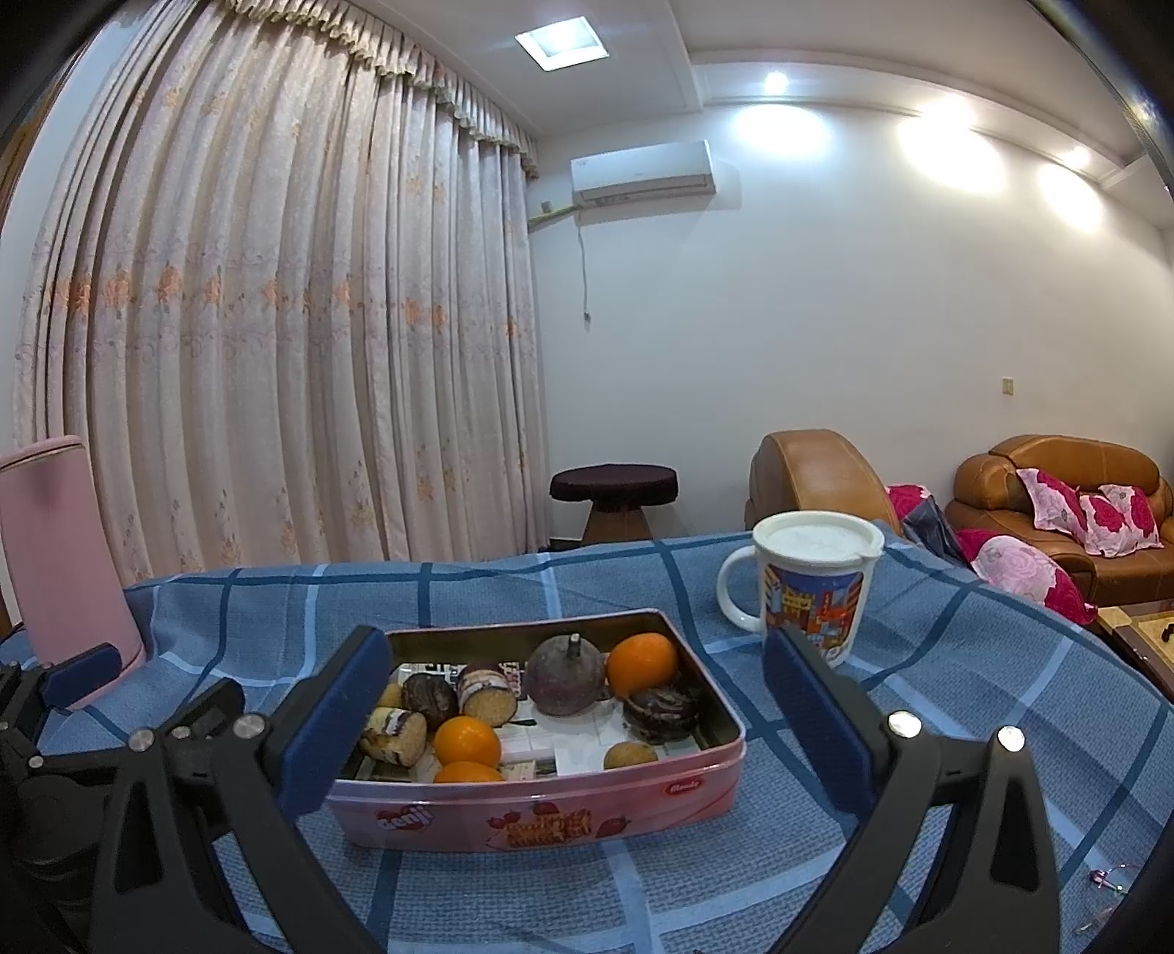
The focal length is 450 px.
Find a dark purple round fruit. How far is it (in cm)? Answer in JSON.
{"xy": [566, 676], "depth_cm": 25.0}
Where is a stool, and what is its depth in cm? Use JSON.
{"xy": [615, 489], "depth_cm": 203.1}
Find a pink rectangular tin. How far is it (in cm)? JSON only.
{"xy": [544, 819], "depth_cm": 15.8}
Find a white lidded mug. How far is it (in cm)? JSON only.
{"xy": [811, 584], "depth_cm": 25.6}
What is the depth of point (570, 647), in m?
0.250
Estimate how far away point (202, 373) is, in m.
0.838
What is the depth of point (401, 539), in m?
1.556
